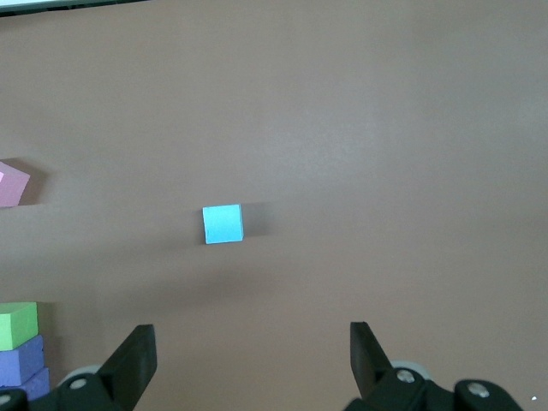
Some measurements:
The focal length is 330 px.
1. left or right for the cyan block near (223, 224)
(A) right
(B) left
B
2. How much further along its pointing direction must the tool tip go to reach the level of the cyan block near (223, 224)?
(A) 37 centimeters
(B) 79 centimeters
A
